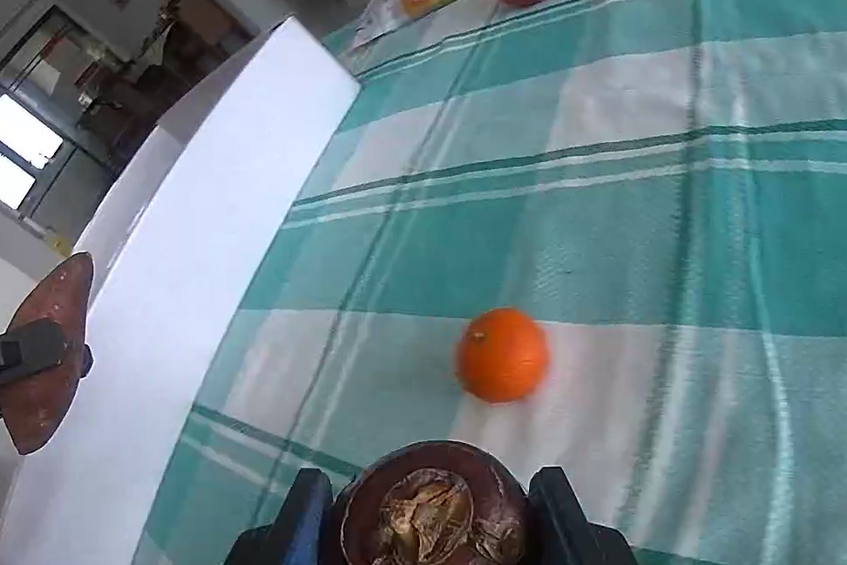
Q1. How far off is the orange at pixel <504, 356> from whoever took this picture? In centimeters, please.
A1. Depth: 18.4 centimeters.

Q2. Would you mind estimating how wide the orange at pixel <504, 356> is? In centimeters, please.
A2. I'd put it at 3.2 centimeters.

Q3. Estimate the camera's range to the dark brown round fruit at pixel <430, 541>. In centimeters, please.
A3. 9.7 centimeters from the camera.

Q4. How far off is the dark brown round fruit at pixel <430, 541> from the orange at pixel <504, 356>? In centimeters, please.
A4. Estimated: 9.6 centimeters.

